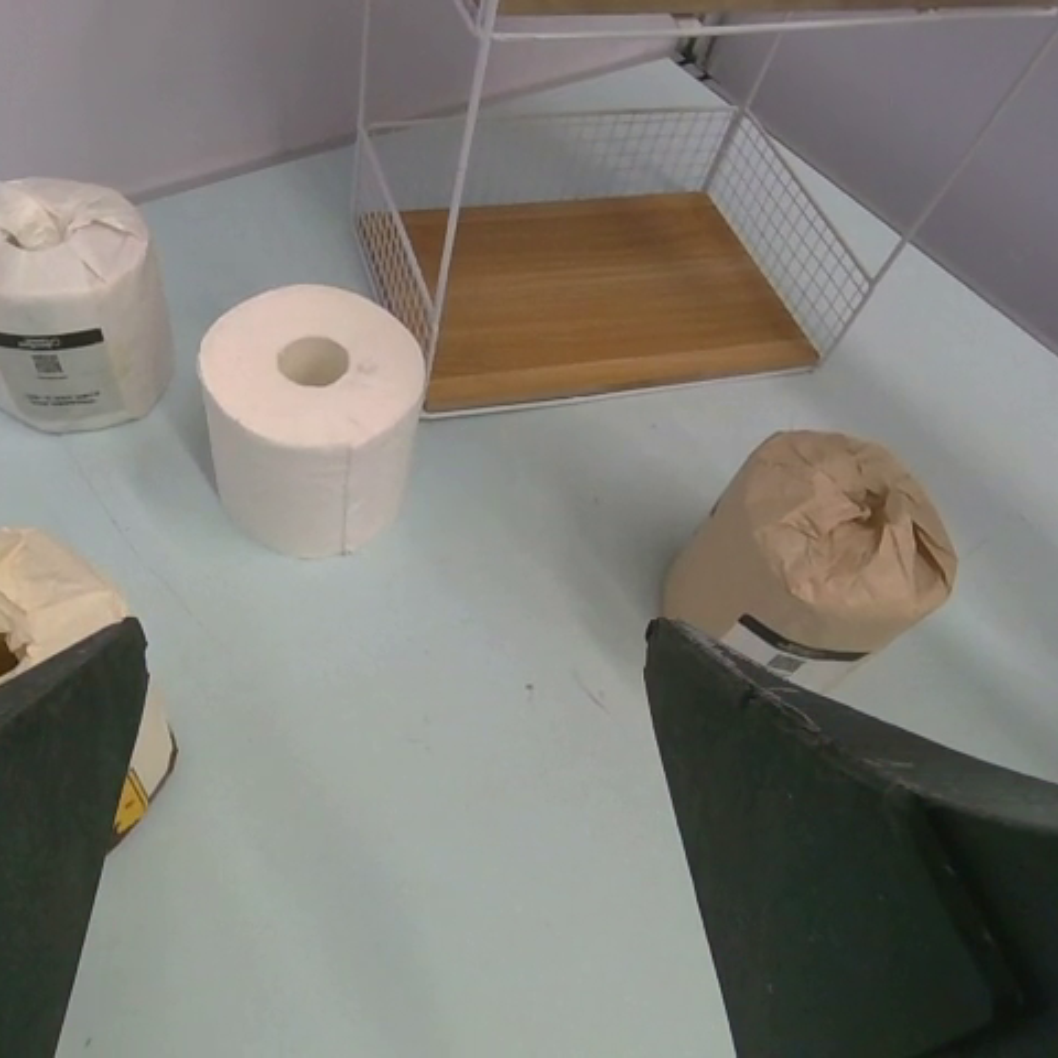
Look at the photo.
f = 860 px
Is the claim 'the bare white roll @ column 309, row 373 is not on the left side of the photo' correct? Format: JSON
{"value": "no"}

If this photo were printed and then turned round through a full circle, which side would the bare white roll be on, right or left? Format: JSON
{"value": "left"}

